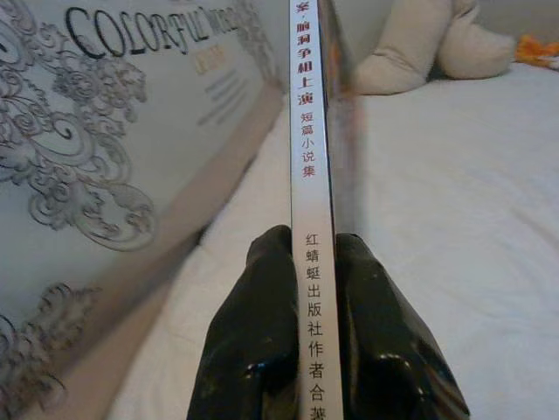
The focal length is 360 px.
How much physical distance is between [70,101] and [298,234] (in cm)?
39.2

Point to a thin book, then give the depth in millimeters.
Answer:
[311,115], 91 millimeters

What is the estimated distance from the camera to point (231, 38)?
0.901m

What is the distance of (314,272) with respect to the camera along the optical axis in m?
0.074

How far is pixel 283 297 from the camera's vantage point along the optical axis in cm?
6.2

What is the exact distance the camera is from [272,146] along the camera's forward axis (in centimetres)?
79.4

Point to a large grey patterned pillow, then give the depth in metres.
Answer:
(105, 148), 0.396 metres

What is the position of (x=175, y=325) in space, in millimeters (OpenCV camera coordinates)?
(-111, 119, 371)

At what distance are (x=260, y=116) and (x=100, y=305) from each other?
25.97 inches

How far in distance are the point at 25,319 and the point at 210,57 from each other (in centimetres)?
63.3

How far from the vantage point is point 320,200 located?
8.2 centimetres

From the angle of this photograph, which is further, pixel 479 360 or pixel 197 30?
pixel 197 30

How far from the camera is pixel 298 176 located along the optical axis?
0.283ft

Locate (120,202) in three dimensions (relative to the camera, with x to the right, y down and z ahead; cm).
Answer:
(-17.3, -0.9, 38.5)

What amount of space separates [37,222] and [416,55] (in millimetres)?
1065

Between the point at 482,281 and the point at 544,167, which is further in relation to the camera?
the point at 544,167

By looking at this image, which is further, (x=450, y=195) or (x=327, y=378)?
(x=450, y=195)

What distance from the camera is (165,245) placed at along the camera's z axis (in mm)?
432

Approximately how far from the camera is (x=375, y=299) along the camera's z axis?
6.3cm
